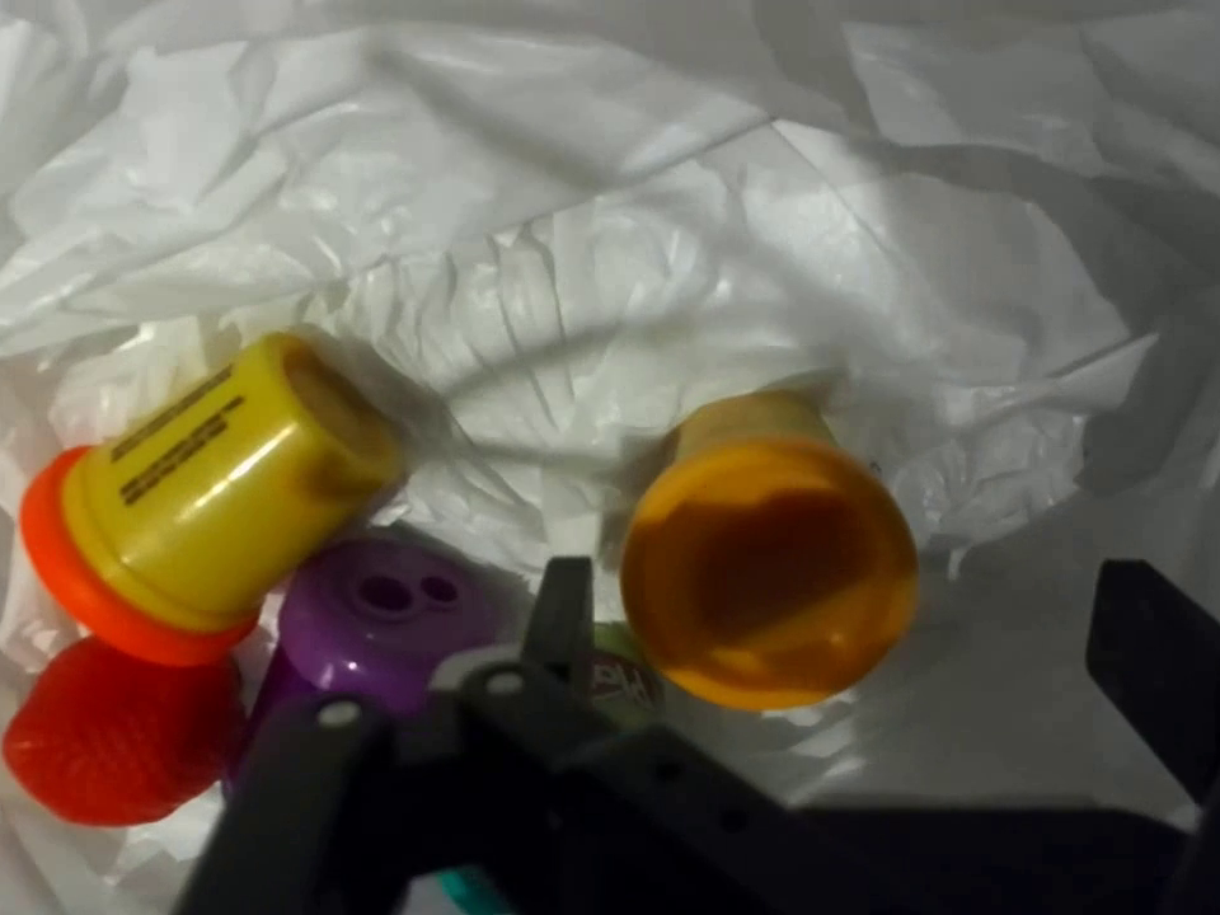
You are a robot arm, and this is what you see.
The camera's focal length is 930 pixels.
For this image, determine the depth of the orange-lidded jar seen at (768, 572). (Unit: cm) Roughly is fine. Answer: 16 cm from the camera.
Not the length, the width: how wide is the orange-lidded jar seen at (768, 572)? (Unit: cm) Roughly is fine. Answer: My estimate is 5 cm.
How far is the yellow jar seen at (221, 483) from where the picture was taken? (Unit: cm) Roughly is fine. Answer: About 17 cm from the camera.
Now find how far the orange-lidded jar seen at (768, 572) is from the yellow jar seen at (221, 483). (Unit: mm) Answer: Around 100 mm.
